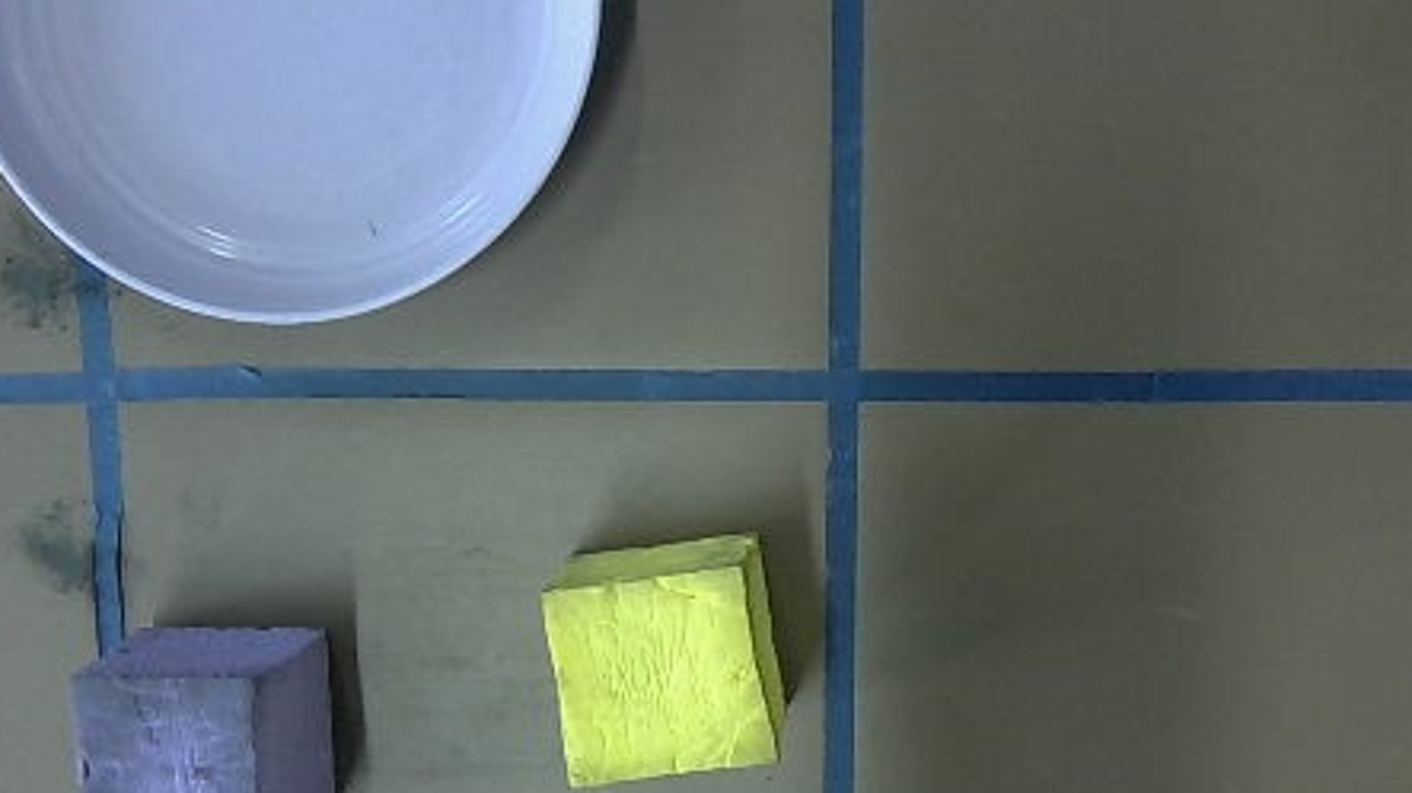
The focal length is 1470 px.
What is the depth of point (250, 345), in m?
0.47
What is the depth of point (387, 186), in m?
0.46
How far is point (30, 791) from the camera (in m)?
0.50
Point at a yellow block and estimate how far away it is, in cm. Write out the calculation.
Pixel: (655, 632)
Edge pixels: (649, 549), (679, 770)
Span in the image = sqrt((679 - 649)^2 + (770 - 549)^2) = 223 px
Physical span: about 6.6 cm
Depth = focal length * physical span / span in the image = 1470 * 6.6 / 223 = 43.5 cm
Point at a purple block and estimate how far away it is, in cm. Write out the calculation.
Pixel: (202, 721)
Edge pixels: (82, 756), (330, 750)
Span in the image = sqrt((330 - 82)^2 + (756 - 750)^2) = 248 px
Physical span: about 7.3 cm
Depth = focal length * physical span / span in the image = 1470 * 7.3 / 248 = 43.3 cm
